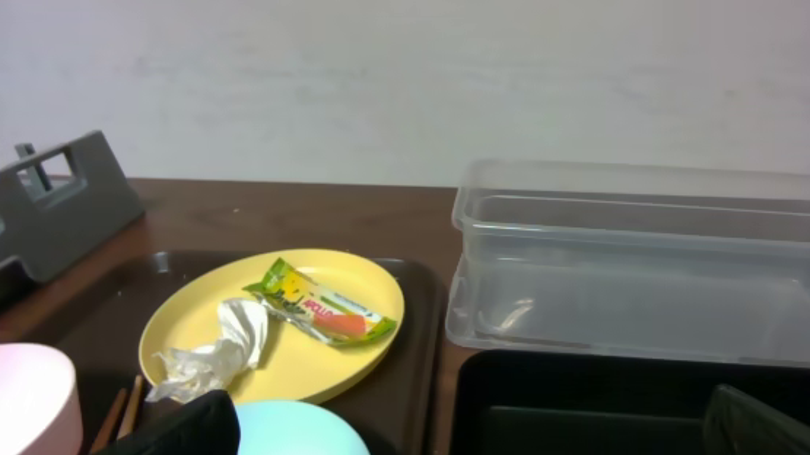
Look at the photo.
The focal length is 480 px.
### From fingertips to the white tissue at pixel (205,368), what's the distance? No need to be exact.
~246 millimeters.

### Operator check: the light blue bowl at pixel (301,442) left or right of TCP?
Left.

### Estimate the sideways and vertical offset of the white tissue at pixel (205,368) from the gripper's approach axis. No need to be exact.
Left by 156 millimeters / down by 108 millimeters.

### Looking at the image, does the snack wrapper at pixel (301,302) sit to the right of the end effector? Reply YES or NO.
NO.

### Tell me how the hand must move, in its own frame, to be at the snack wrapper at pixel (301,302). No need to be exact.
Left by 131 millimeters / down by 120 millimeters / forward by 260 millimeters.

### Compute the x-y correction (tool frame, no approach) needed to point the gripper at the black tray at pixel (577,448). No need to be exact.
Right by 68 millimeters / down by 147 millimeters.

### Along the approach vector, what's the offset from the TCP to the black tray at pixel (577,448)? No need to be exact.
~135 millimeters.

